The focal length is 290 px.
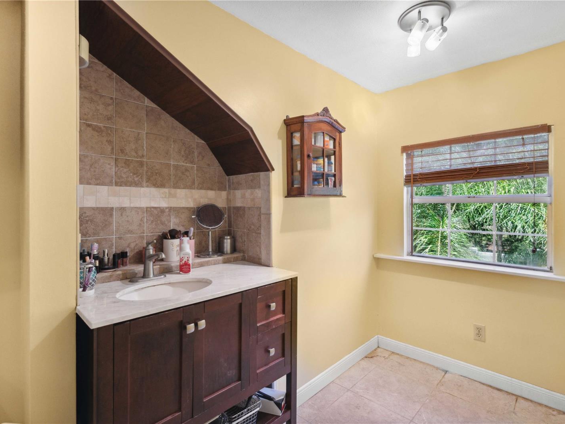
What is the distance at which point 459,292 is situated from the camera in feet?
8.04

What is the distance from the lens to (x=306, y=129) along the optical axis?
6.57 feet

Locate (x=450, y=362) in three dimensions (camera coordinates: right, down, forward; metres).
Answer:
(1.43, 1.28, 2.48)

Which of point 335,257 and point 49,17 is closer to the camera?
point 49,17

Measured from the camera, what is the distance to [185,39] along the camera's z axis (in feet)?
5.04

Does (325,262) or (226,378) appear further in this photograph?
(325,262)

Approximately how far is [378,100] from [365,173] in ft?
2.57

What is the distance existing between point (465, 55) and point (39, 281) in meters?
2.91

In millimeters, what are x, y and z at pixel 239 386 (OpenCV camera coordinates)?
(-212, 863, 1458)

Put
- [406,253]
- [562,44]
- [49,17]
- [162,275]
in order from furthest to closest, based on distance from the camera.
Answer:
[406,253], [562,44], [162,275], [49,17]

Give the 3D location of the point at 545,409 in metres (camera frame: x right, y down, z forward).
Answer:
(1.82, 1.37, 2.02)

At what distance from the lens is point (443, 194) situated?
2596mm

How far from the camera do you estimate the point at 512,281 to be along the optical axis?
2208 millimetres

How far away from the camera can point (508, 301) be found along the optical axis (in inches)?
87.6

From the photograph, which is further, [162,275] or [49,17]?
[162,275]

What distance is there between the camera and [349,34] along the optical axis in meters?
1.93

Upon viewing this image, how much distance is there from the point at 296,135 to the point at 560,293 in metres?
2.14

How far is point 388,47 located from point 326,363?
2.44 m

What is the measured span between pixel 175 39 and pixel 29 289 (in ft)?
4.23

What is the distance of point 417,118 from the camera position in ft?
8.75

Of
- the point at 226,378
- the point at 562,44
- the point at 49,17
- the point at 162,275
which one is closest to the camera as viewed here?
the point at 49,17

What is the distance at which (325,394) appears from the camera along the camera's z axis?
7.31ft

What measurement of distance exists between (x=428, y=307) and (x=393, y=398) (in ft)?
2.80
